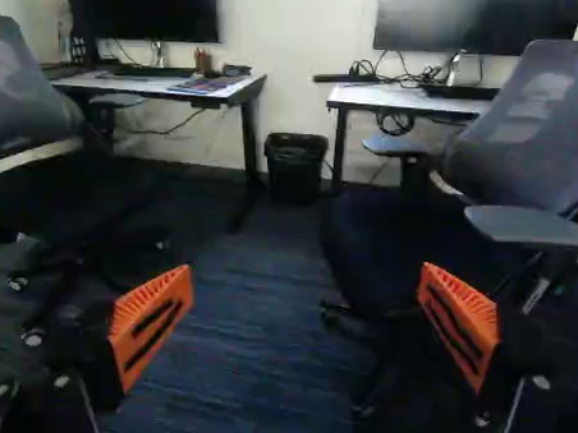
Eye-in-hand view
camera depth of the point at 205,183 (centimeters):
216
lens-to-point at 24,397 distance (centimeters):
10
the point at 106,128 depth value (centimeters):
132
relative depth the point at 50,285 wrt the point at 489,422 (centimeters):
43
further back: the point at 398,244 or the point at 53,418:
point at 398,244
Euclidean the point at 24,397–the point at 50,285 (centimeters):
160
